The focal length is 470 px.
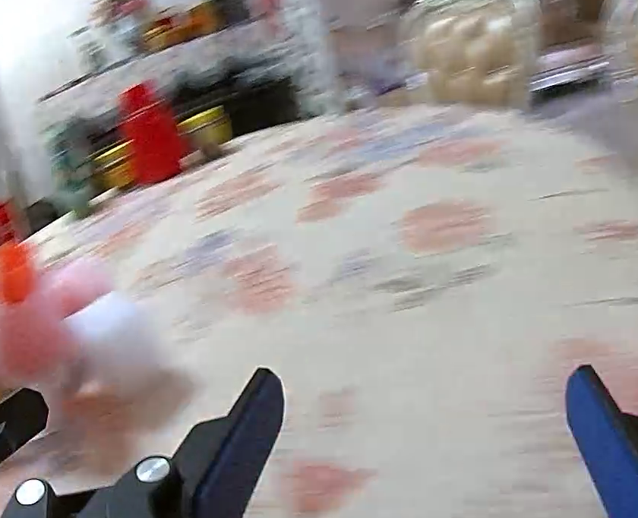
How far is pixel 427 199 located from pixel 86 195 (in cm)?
86.7

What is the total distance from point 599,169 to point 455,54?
102.0 cm

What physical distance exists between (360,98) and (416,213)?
2.480 m

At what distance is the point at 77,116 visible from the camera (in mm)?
2400

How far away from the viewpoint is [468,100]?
1.314 metres

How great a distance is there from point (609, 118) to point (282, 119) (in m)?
2.418

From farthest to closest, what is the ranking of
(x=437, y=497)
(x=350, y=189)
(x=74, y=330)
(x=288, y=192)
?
(x=288, y=192)
(x=350, y=189)
(x=74, y=330)
(x=437, y=497)

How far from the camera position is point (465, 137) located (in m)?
0.675

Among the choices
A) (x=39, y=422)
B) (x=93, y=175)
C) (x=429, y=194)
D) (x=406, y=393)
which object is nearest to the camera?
(x=39, y=422)

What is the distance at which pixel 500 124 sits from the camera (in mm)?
699

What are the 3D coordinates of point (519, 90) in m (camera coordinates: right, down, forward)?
(0.542, -0.476, 1.159)

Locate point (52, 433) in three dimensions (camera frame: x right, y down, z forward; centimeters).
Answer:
(-23.1, 13.9, 32.6)

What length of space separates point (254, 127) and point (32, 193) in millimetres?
1527

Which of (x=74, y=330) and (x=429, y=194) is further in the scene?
(x=429, y=194)

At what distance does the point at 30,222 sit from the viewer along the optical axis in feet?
8.009

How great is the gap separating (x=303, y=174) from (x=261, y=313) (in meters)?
0.392

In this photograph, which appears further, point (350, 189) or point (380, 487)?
point (350, 189)

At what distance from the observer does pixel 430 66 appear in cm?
141.1

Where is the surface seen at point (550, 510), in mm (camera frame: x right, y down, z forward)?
(92, 109, 161)

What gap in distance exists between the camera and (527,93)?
1151 mm

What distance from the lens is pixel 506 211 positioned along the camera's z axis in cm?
41.8

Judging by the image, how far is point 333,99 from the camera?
266.6 cm

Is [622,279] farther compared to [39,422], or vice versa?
[622,279]
